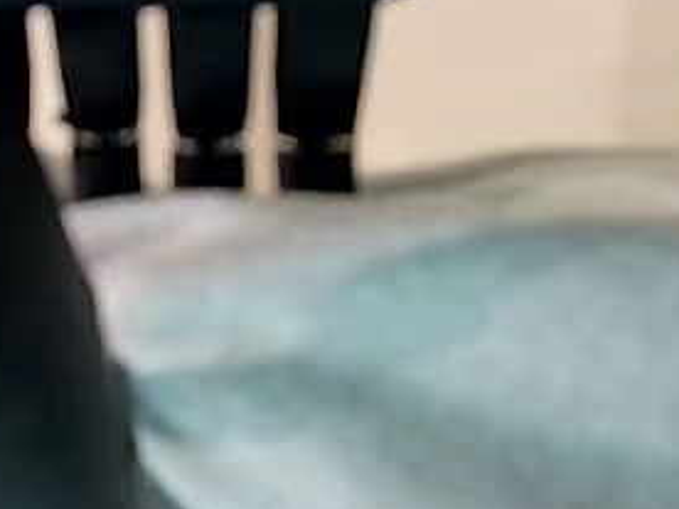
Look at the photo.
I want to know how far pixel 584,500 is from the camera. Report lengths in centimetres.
about 13.4 centimeters

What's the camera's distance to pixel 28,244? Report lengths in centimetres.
about 7.1 centimeters

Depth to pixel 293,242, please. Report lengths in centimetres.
about 12.3 centimeters

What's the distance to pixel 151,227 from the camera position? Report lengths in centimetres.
about 12.7 centimeters

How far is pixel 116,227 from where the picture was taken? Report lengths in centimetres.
about 12.7 centimeters

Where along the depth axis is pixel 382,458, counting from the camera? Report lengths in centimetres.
about 12.2 centimeters

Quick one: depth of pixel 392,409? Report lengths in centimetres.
about 12.4 centimeters

